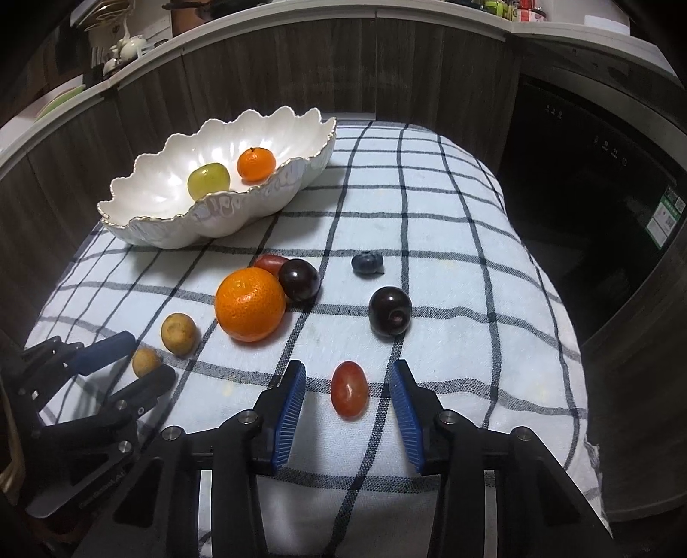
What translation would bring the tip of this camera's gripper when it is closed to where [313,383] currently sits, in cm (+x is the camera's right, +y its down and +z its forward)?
(-2.0, 1.1, 0.8)

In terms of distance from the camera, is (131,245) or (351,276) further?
(131,245)

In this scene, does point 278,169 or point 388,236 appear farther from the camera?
point 388,236

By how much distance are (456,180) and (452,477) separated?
0.971ft

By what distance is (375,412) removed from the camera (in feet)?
0.413

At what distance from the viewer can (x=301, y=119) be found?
28.8 centimetres

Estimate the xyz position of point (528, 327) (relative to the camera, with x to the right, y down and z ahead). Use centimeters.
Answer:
(11.6, 2.0, 14.0)

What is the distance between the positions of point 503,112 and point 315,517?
90.1 centimetres

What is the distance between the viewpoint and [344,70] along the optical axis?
521 millimetres

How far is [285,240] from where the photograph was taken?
0.708 ft

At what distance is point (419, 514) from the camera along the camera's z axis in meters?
0.084

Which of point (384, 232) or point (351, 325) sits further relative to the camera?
point (384, 232)

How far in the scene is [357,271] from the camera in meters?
0.180

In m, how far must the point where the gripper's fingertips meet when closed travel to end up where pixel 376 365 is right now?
0.020

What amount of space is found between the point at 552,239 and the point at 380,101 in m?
0.764

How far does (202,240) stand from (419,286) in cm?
19.7

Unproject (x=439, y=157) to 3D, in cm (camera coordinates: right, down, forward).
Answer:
(12.3, -18.5, 30.5)

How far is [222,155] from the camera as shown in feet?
1.037

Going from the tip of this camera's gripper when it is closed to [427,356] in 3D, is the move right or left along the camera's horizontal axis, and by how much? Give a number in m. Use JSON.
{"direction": "right", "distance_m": 0.044}

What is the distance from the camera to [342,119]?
25.38 inches

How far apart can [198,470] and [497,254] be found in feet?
0.741

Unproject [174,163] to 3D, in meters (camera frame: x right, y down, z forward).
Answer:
(-0.247, -0.189, 0.284)

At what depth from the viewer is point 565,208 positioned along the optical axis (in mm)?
565

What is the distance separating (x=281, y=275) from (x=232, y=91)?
0.787m

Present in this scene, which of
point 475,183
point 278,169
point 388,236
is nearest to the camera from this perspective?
point 278,169

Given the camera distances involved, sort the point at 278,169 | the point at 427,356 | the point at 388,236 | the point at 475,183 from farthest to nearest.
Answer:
the point at 475,183 → the point at 388,236 → the point at 278,169 → the point at 427,356

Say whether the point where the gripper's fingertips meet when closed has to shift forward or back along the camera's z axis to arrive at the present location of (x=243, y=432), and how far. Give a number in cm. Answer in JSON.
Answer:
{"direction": "back", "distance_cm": 6.2}
